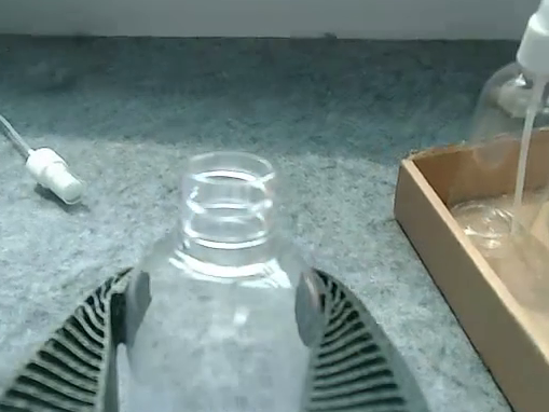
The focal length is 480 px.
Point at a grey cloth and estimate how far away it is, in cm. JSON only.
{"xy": [334, 109], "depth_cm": 37.4}
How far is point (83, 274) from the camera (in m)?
0.279
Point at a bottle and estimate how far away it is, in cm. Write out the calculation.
Location: (223, 326)
Opposite edges: (126, 298), (323, 298)
Apparent size = 323 − 126 = 197 px
Actual size ≈ 4.4 cm
Distance from the camera = focal length × actual size ÷ apparent size = 480 × 4.4 ÷ 197 = 10.7 cm
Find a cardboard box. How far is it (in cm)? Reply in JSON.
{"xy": [497, 296], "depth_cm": 19.9}
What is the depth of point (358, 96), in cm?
38.3
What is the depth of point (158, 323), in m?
0.103
